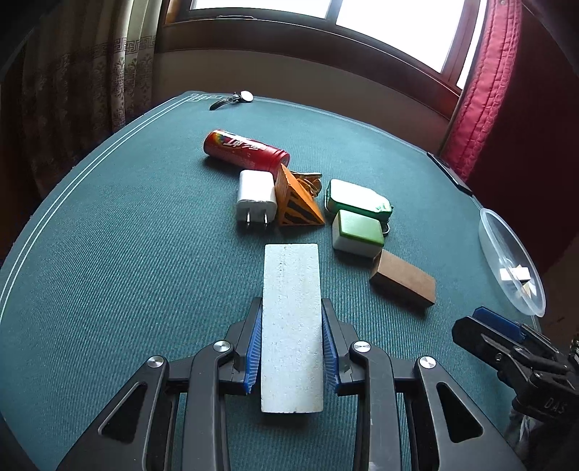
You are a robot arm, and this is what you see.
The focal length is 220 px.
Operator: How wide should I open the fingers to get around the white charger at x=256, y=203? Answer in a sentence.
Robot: Side to side, the width of the white charger at x=256, y=203 is about 2.9 cm.
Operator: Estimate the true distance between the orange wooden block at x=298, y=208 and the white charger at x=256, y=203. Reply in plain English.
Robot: Straight-line distance, the orange wooden block at x=298, y=208 to the white charger at x=256, y=203: 3.2 cm.
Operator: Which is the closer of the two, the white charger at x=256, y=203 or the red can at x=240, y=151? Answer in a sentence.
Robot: Out of the white charger at x=256, y=203 and the red can at x=240, y=151, closest to the camera is the white charger.
